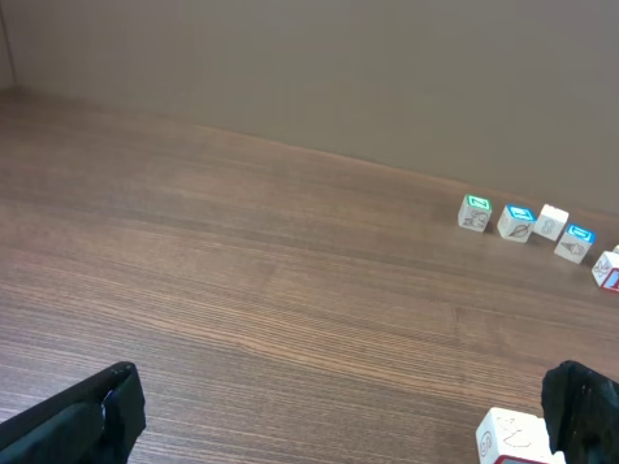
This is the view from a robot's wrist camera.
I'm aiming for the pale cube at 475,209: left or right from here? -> Right.
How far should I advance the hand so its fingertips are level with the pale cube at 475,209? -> 0.384 m.
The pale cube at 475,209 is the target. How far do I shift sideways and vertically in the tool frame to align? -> Right by 0.143 m and down by 0.117 m.
